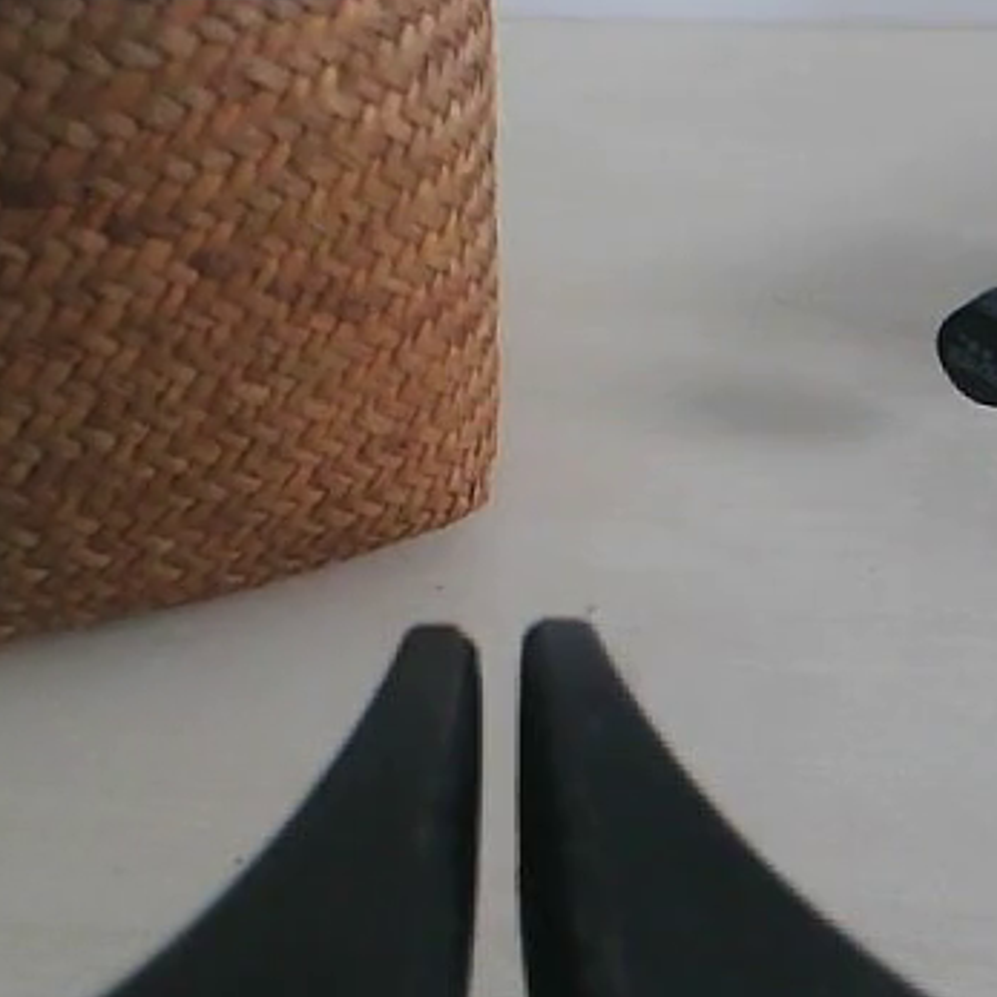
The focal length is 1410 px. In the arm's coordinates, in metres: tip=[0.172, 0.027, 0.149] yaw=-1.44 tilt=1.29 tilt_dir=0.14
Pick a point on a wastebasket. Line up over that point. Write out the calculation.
Wastebasket: pixel (58, 262)
Where the gripper would land: below the picture
Offset right in the picture ≈ -0.085 m
Offset up in the picture ≈ 0.146 m
Picture right, in the arm's axes = (cos(yaw), sin(yaw)) = (cos(-1.44), sin(-1.44)) = (0.130, -0.991)
Picture up, in the arm's axes = (-sin(yaw), cos(yaw)) = (0.991, 0.130)
Move = offset right × picture right + offset up × picture up = -0.085 × (0.130, -0.991) + 0.146 × (0.991, 0.130) = (0.134, 0.103) m
Target = tip + move = (0.172, 0.027) + (0.134, 0.103) = (0.306, 0.130) m
Length of the move = √(0.134² + 0.103²) = 0.169 m
Lined up already (within 0.02 m)? 0.169 ≥ 0.02, so no
